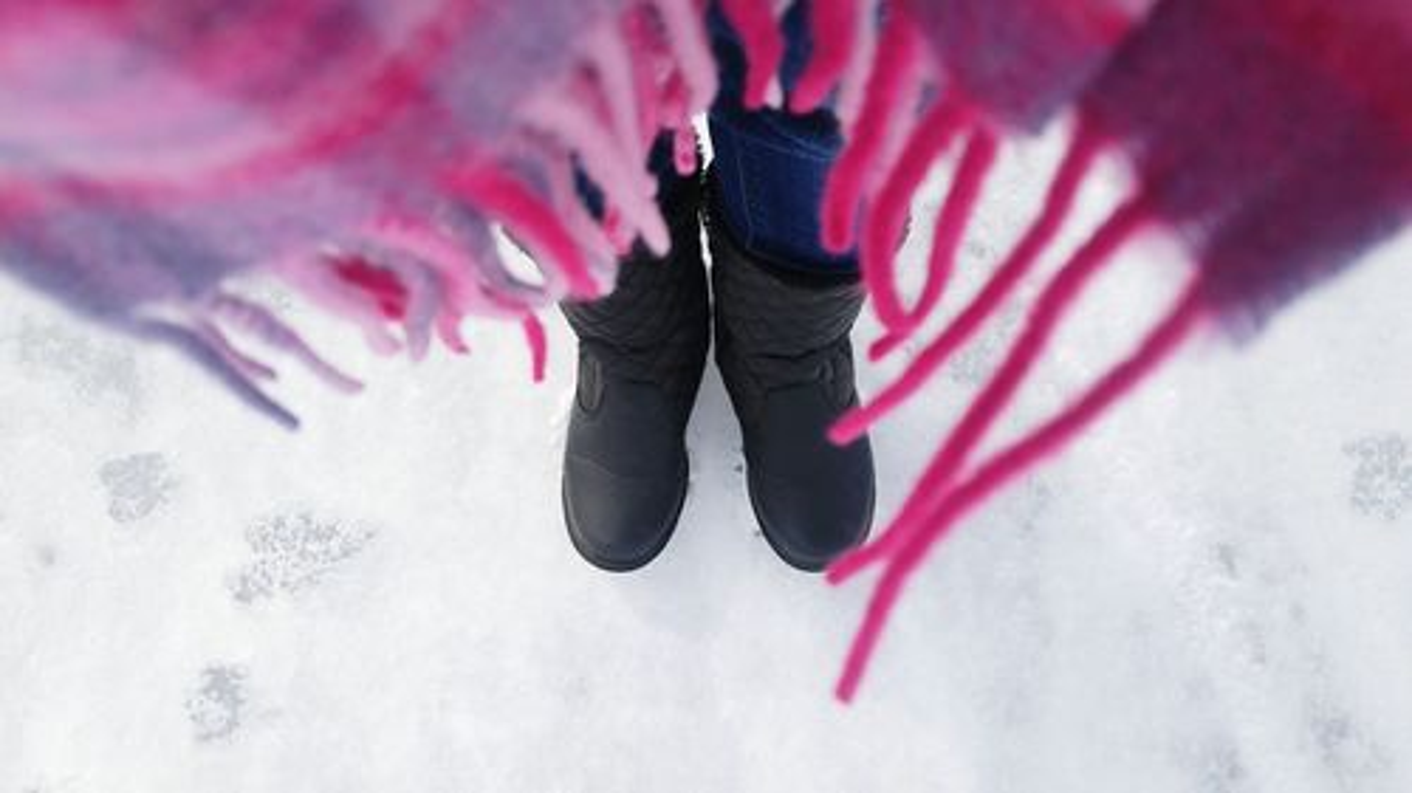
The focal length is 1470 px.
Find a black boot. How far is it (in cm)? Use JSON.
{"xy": [636, 396], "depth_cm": 102.9}
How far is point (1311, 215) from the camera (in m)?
0.535
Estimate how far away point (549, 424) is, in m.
1.106
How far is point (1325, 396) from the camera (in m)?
1.071
